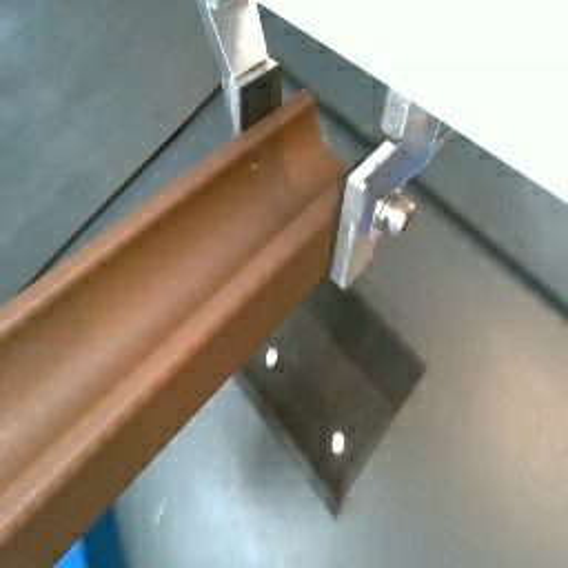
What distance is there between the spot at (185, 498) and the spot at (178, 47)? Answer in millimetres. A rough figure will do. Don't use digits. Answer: three hundred forty-six millimetres
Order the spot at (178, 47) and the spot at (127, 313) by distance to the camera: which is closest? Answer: the spot at (127, 313)
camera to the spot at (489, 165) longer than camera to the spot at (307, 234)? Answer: yes
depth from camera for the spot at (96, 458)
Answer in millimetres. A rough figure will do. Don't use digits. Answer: eighty-eight millimetres
